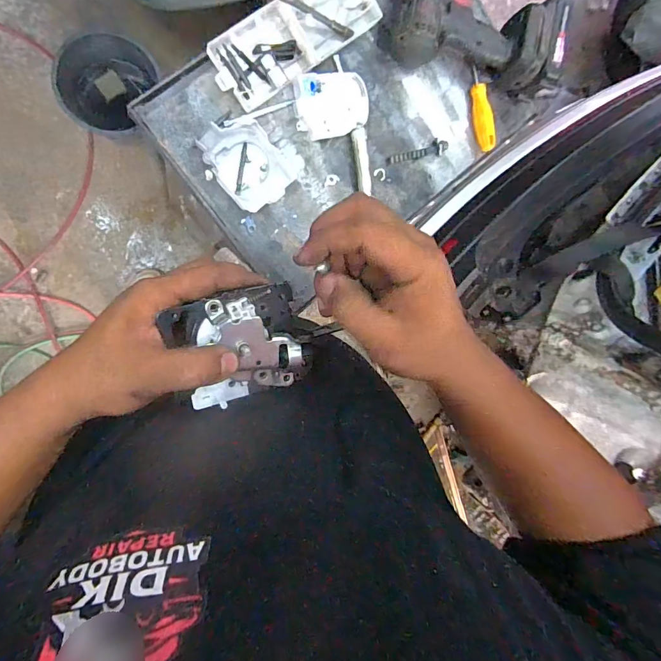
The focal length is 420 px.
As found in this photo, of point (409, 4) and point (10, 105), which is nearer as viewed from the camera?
point (409, 4)

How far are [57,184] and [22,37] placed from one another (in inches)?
16.16

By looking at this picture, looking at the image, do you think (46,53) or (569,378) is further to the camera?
(46,53)

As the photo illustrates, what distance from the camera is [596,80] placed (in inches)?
63.13

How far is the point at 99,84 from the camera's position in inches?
41.20

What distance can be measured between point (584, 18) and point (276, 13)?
172.4cm

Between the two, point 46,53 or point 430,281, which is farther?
point 46,53

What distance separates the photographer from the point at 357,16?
20.08 inches

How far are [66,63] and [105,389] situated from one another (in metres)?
1.174

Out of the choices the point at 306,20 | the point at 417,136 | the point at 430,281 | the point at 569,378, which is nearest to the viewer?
the point at 430,281

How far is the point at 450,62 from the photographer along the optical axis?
0.567 metres

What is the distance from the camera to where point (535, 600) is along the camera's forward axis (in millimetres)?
389

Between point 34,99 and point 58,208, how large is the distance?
1.024 feet

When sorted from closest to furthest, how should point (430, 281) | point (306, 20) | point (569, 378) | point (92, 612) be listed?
point (92, 612)
point (430, 281)
point (306, 20)
point (569, 378)

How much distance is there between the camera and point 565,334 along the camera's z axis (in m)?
0.904

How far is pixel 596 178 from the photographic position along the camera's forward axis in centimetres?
109.9

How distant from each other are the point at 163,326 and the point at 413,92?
487 millimetres

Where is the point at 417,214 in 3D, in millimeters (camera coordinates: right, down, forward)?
(120, -167, 589)

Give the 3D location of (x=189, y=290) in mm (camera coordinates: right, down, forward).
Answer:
(-101, -30, 287)

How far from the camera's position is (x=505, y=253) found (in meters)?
1.061

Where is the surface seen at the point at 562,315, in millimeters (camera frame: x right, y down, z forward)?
(485, -38, 925)

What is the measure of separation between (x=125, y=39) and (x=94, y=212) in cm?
48.5

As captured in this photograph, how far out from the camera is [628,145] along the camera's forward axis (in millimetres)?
1065
